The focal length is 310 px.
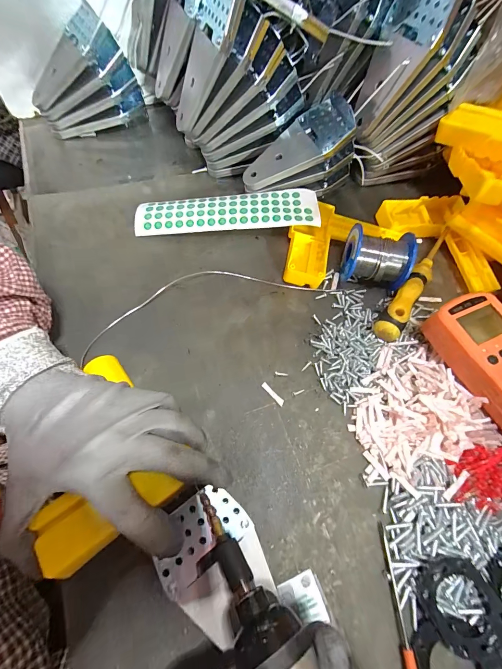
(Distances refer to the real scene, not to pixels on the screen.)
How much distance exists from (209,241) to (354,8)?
0.897 feet

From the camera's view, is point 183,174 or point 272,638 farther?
point 183,174

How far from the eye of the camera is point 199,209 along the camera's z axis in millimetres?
378

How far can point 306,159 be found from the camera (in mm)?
368

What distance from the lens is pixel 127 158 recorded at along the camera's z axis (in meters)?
0.494

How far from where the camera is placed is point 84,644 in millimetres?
210

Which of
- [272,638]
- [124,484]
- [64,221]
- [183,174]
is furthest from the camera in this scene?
[183,174]

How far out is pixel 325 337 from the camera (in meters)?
0.329

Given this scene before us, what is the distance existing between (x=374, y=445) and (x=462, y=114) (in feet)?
1.275

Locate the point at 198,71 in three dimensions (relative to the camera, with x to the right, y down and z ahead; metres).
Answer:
(-0.058, -0.286, 0.336)

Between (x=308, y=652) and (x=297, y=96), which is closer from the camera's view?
(x=308, y=652)

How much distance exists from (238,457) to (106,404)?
122 millimetres

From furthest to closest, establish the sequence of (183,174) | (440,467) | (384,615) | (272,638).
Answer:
(183,174), (440,467), (384,615), (272,638)

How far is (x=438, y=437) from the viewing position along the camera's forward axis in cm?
27.2

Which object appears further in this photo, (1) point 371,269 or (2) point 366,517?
(1) point 371,269

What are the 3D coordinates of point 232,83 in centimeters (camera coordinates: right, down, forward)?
(-2.0, -27.4, 33.7)

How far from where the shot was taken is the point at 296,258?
369 mm

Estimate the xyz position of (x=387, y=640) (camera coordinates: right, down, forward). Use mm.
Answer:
(98, 220, 222)

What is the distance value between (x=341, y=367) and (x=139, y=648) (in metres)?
0.269

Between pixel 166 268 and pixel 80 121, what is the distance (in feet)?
0.907

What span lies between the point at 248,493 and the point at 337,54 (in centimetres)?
46.3

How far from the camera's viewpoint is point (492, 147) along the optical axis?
1.110ft

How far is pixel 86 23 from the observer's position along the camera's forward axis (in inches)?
15.52
